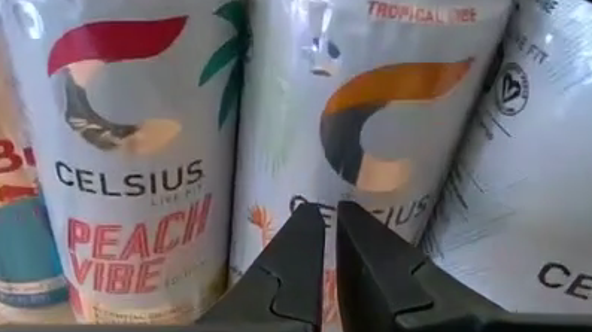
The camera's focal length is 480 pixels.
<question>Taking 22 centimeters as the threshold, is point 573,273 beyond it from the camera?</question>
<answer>No.</answer>
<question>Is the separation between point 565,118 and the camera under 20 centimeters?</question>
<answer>Yes.</answer>
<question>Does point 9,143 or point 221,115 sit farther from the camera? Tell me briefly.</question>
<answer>Point 9,143 is farther.</answer>
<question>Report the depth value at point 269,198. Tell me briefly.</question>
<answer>About 11.7 centimeters from the camera.</answer>
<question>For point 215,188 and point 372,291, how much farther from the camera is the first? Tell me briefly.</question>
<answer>That's about 5.7 centimeters.</answer>
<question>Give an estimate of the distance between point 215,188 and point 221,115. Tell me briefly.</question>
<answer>About 2.4 centimeters.</answer>
